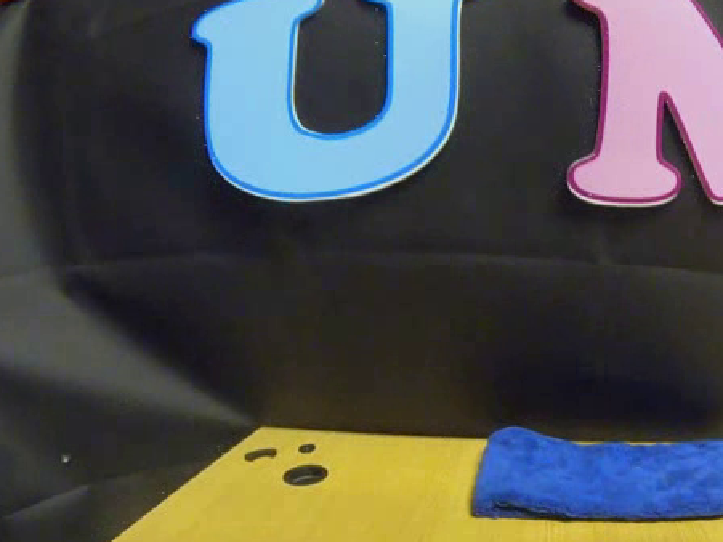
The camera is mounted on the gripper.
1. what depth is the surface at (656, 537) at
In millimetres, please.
336 millimeters.
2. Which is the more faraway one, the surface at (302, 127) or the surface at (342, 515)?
The surface at (302, 127).
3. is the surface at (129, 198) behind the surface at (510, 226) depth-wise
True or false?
True.
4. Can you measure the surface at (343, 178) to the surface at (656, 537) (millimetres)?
506 millimeters.
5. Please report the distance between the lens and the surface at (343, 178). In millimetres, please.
539 millimeters.
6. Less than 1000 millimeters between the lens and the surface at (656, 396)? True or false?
True.
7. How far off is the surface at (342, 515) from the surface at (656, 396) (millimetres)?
384 millimeters.
